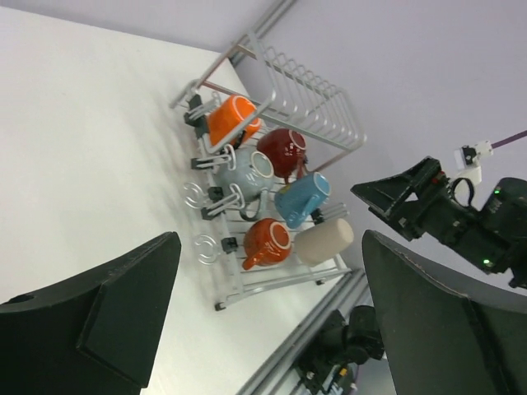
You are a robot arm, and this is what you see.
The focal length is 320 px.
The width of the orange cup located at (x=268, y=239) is 83 mm.
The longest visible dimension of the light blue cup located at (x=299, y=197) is 117 mm.
